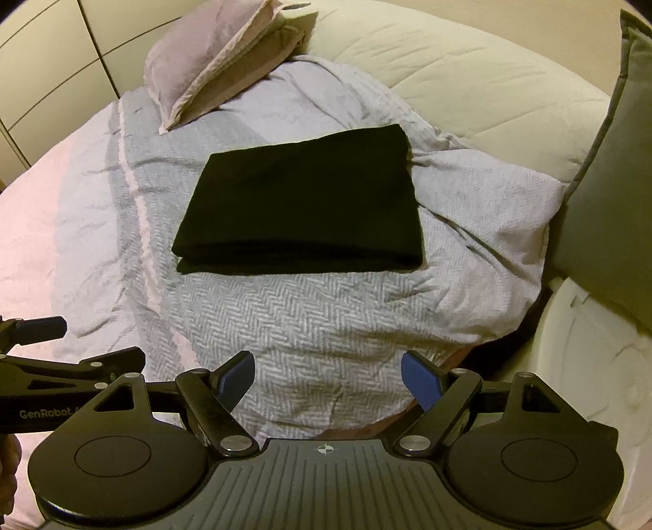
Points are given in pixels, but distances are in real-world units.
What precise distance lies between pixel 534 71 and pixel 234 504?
1.936 feet

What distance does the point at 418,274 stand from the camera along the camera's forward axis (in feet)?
1.181

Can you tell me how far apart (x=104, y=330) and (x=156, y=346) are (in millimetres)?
130

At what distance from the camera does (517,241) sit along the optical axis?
0.329m

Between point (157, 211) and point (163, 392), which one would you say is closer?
point (163, 392)

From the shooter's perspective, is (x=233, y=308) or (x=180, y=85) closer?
(x=233, y=308)

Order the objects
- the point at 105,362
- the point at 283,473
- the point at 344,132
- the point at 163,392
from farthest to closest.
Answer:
1. the point at 344,132
2. the point at 105,362
3. the point at 163,392
4. the point at 283,473

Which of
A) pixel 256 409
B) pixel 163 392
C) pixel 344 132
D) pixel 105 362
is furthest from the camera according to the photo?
pixel 344 132

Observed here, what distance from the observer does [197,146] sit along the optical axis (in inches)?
23.76

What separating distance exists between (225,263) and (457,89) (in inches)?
18.96

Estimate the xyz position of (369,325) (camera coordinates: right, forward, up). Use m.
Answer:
(0.058, 0.332, -0.049)

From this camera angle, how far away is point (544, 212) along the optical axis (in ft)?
1.012

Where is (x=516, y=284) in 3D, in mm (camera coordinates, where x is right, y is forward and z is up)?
(266, 340, -4)

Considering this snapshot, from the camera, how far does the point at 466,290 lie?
0.346m

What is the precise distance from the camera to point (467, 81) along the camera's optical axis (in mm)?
385

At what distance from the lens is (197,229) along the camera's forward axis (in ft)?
1.358

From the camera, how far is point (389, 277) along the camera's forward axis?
1.195 feet

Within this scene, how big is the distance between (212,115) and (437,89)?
563 mm

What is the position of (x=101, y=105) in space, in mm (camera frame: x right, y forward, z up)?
(-1410, 1324, 1148)

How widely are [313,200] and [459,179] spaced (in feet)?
0.700

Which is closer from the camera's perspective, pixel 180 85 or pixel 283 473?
pixel 283 473

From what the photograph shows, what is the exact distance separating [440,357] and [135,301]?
46.2 cm

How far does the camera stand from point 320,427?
33.0cm
